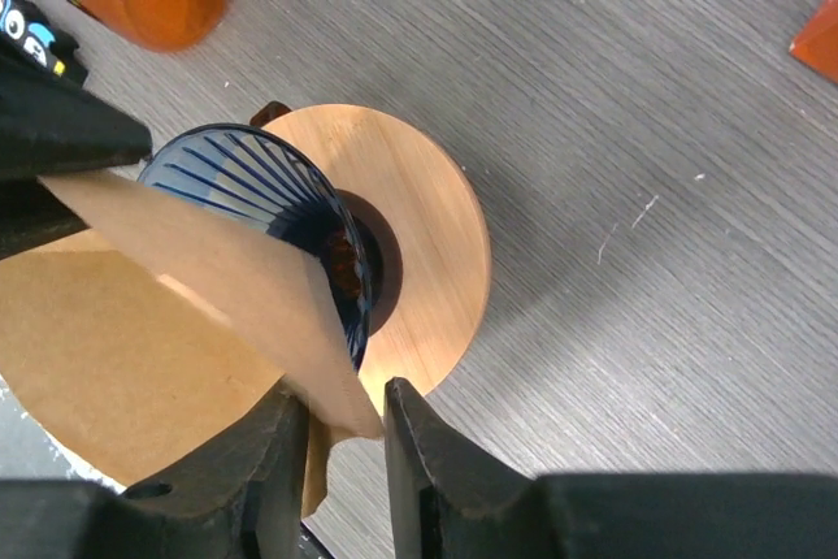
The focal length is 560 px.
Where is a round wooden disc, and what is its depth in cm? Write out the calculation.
Position in the image: (383, 163)
Edges: (348, 105), (450, 370)
Size in pixels = sqrt((450 - 348)^2 + (370 - 105)^2) = 284 px
Real size ≈ 10.1 cm
Distance from the camera = focal length * real size / size in pixels = 560 * 10.1 / 284 = 19.9 cm
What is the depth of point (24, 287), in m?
0.160
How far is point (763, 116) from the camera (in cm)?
22.9
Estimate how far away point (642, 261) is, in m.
0.256
